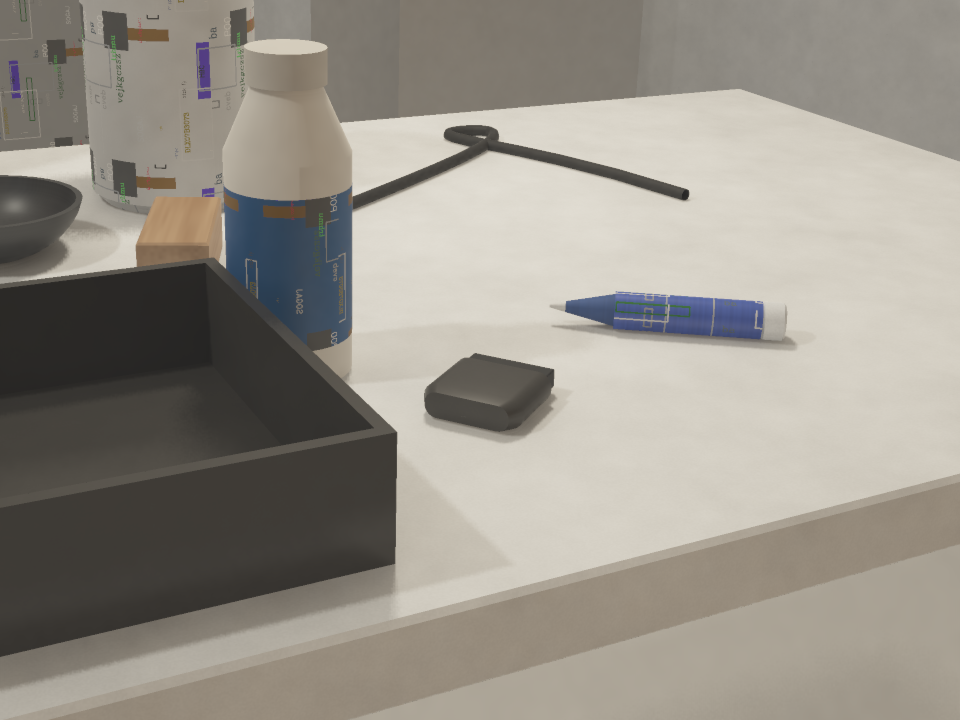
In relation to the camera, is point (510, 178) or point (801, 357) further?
point (510, 178)

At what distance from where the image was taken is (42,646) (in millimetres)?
382

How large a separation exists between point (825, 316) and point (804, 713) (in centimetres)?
104.6

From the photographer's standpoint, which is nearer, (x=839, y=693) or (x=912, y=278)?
(x=912, y=278)

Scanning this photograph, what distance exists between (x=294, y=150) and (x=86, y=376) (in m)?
0.117

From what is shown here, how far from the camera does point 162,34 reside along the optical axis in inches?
27.52

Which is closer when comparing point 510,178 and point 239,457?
point 239,457

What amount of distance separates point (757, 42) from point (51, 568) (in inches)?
114.76

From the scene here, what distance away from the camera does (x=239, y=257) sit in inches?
20.82

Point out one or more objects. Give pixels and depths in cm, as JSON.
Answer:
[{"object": "plug", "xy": [489, 392], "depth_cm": 51.7}]

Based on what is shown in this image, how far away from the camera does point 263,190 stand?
20.21 inches

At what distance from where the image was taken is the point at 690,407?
0.541 metres

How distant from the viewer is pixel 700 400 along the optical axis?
0.547 m

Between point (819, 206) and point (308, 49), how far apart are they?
0.382 m

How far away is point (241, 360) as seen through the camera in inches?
20.41

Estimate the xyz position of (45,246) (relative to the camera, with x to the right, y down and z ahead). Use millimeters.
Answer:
(-202, -53, 663)

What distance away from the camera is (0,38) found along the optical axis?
270.7 cm

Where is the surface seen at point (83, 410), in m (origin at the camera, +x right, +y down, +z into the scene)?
(-0.142, 0.018, 0.512)
